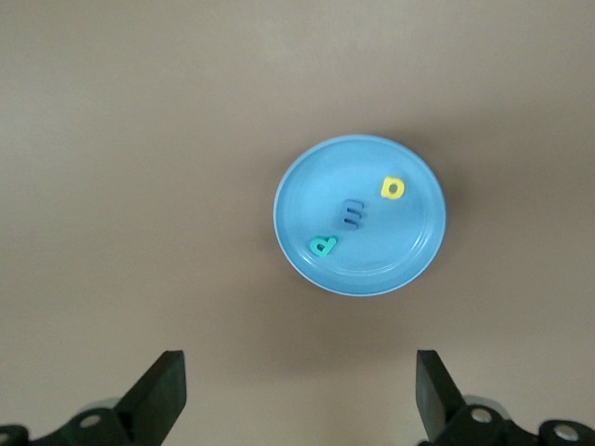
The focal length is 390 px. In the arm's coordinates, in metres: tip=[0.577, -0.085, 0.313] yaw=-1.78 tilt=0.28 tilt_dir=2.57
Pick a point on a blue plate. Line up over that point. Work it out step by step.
Blue plate: at (360, 205)
Going straight down, the gripper lands at: (344, 172)
Offset right in the picture ≈ 0.020 m
Offset up in the picture ≈ -0.040 m
Picture right, in the arm's axes = (cos(yaw), sin(yaw)) = (cos(-1.78), sin(-1.78)) = (-0.208, -0.978)
Picture up, in the arm's axes = (-sin(yaw), cos(yaw)) = (0.978, -0.208)
Move = offset right × picture right + offset up × picture up = 0.020 × (-0.208, -0.978) + (-0.040) × (0.978, -0.208) = (-0.043, -0.011) m
Goal = tip + move = (0.577, -0.085) + (-0.043, -0.011) = (0.534, -0.096) m
Length of the move = √((-0.043)² + (-0.011)²) = 0.044 m
Lined up already (within 0.02 m)? 0.044 ≥ 0.02, so no
